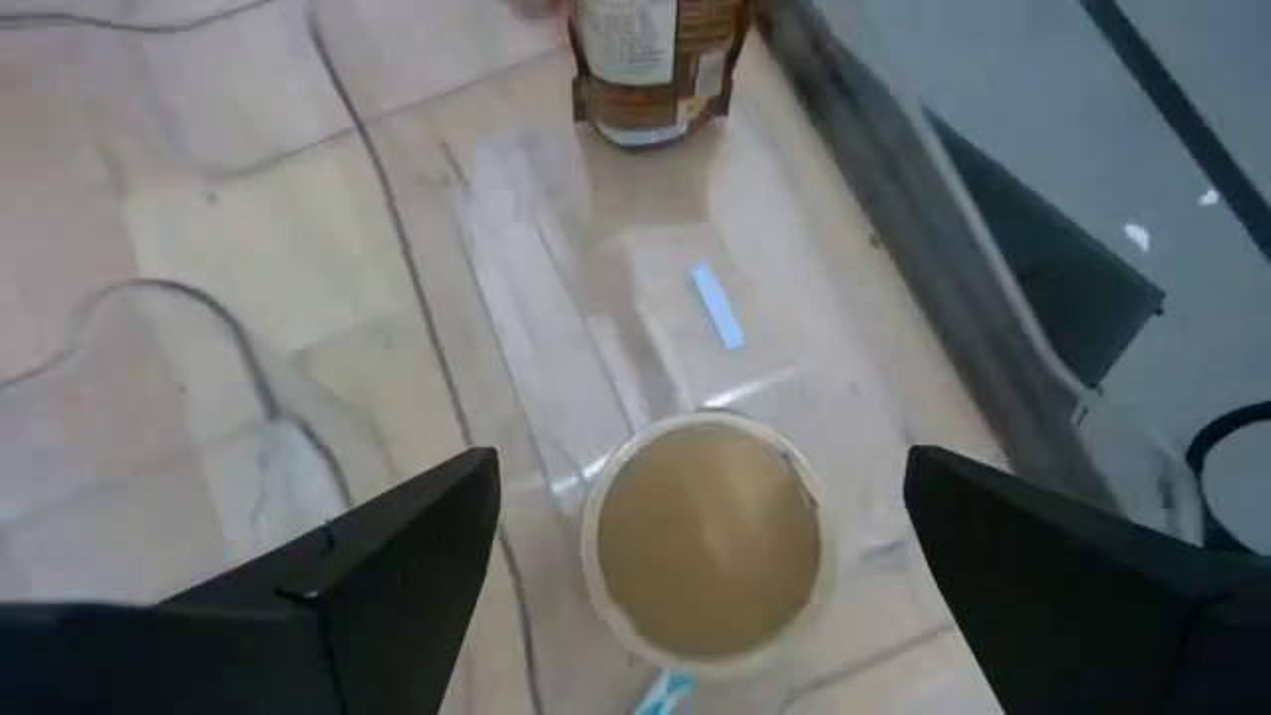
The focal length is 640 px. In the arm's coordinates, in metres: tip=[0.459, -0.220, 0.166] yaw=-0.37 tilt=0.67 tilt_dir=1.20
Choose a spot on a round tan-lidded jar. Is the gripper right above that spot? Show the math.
Round tan-lidded jar: pixel (707, 543)
Going straight down, the gripper lands at: (683, 496)
Offset right in the picture ≈ 0.005 m
Offset up in the picture ≈ -0.010 m
Picture right, in the arm's axes = (cos(yaw), sin(yaw)) = (cos(-0.37), sin(-0.37)) = (0.932, -0.362)
Picture up, in the arm's axes = (-sin(yaw), cos(yaw)) = (0.362, 0.932)
Move = offset right × picture right + offset up × picture up = 0.005 × (0.932, -0.362) + (-0.010) × (0.362, 0.932) = (0.001, -0.011) m
New position = tip + move = (0.459, -0.220) + (0.001, -0.011) = (0.460, -0.231) m
Length of the move = √(0.001² + (-0.011)²) = 0.011 m
Lined up (within 0.02 m)? 0.011 < 0.02, so yes
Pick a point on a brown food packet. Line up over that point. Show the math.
Brown food packet: pixel (656, 46)
Going straight down, the gripper lands at: (683, 496)
Offset right in the picture ≈ -0.005 m
Offset up in the picture ≈ 0.168 m
Picture right, in the arm's axes = (cos(yaw), sin(yaw)) = (cos(-0.37), sin(-0.37)) = (0.932, -0.362)
Picture up, in the arm's axes = (-sin(yaw), cos(yaw)) = (0.362, 0.932)
Move = offset right × picture right + offset up × picture up = -0.005 × (0.932, -0.362) + 0.168 × (0.362, 0.932) = (0.056, 0.158) m
New position = tip + move = (0.459, -0.220) + (0.056, 0.158) = (0.515, -0.062) m
Length of the move = √(0.056² + 0.158²) = 0.168 m
Lined up before the move (within 0.02 m)? 0.168 ≥ 0.02, so no
